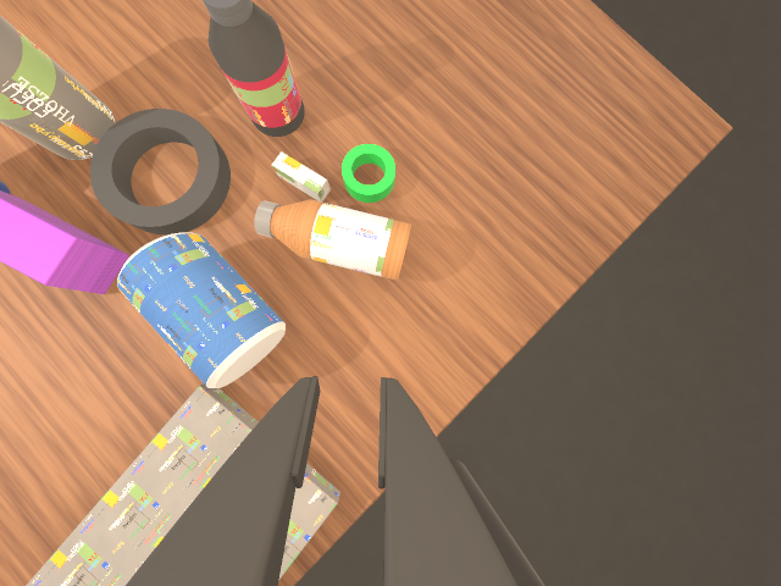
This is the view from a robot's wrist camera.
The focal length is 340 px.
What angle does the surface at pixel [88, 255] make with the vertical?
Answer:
0°.
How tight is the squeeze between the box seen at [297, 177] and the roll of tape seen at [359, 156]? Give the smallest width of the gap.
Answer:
1.5 cm.
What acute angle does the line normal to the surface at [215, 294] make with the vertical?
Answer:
34°.
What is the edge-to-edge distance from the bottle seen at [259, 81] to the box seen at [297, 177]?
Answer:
3.0 cm.
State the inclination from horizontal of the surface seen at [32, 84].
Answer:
90°.
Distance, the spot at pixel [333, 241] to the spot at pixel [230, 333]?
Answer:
10.4 cm.
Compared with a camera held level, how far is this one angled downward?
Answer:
82°.
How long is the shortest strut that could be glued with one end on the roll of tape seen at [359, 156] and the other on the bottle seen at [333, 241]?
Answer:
2.1 cm.
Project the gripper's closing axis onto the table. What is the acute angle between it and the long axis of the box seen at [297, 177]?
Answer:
31°.
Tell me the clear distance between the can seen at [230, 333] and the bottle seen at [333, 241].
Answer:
3.5 cm.
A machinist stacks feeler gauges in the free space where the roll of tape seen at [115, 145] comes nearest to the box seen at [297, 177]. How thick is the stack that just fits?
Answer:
4.6 cm.
